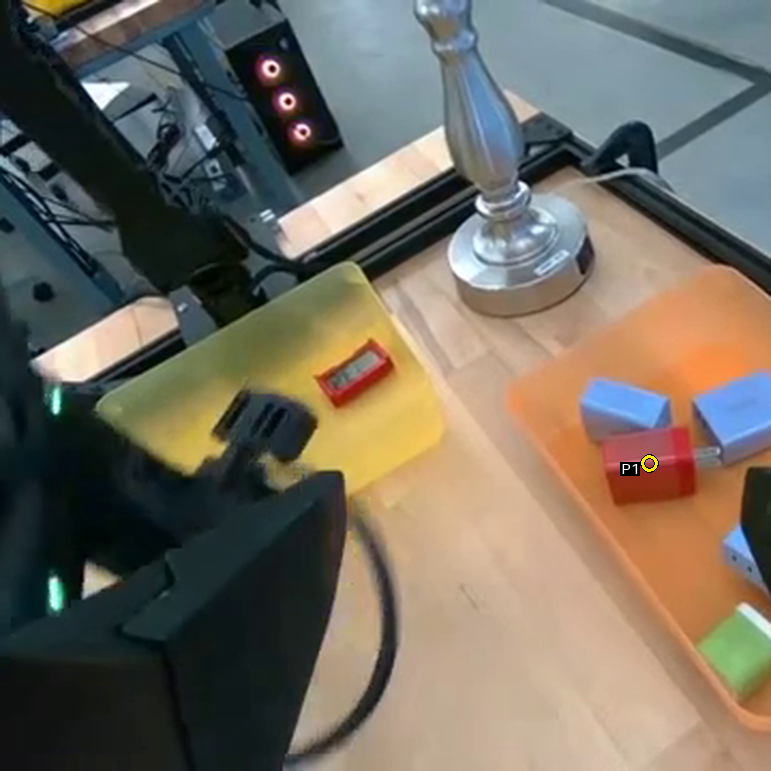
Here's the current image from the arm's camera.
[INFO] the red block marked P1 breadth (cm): 5.5
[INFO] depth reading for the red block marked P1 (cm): 43.4
